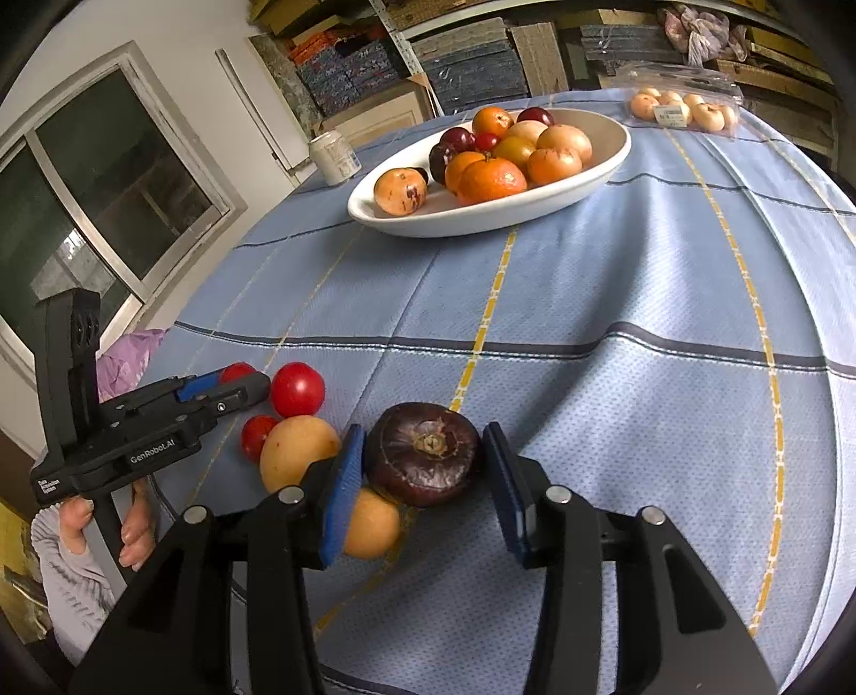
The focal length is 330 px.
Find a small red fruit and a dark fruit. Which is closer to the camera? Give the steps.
Small red fruit: pixel (257, 428), depth ~ 15.6 cm
Dark fruit: pixel (420, 447), depth ~ 11.2 cm
Comparison: 11.2 < 15.6
Closer to the camera: dark fruit
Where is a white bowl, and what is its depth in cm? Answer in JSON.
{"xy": [441, 215], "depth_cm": 17.8}
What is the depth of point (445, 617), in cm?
8.5
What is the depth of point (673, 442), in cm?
9.1
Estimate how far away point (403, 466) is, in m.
0.106
